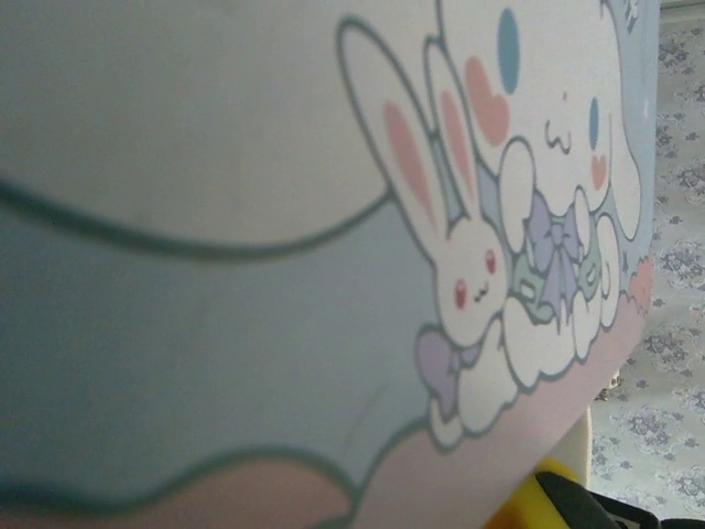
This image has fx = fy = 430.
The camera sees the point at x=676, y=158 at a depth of 552 mm.
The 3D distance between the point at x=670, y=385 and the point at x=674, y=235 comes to 190 mm.
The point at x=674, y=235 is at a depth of 547 mm.
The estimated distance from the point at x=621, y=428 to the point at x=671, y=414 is 59 mm.
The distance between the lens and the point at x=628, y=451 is 554 mm.
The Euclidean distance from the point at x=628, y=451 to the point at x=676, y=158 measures 384 mm.
